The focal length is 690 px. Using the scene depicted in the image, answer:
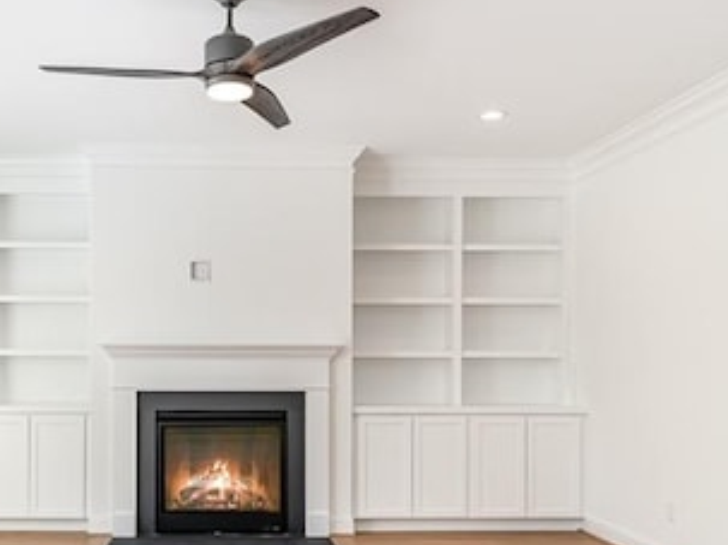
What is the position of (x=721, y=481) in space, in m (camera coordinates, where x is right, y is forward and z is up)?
(1.75, 3.78, -1.07)

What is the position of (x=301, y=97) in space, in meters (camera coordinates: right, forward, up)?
(-0.35, 3.72, 0.89)

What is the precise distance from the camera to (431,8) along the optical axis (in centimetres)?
289

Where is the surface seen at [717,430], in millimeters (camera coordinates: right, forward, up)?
(1730, 3833, -826)

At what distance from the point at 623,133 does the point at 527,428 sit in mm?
1953

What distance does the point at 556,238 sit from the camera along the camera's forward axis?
552cm

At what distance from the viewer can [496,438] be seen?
4916mm

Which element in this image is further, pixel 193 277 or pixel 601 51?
pixel 193 277

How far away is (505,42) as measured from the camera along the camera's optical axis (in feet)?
10.7

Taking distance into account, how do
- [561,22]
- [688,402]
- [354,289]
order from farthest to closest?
[354,289] > [688,402] > [561,22]

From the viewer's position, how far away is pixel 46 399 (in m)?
4.64

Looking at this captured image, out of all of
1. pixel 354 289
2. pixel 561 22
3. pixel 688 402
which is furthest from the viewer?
pixel 354 289

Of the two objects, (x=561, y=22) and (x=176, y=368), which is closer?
(x=561, y=22)

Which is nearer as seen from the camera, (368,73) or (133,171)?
(368,73)

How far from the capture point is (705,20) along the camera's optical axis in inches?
127

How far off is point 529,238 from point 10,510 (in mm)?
4199

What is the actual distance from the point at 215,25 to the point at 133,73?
1.33 ft

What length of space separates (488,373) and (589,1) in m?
3.00

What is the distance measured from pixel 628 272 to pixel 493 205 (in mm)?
1191

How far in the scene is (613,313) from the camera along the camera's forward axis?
4825 mm

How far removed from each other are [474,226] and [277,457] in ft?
7.52

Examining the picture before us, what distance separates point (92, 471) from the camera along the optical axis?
4.27 m

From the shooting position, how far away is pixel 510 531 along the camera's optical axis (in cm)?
486
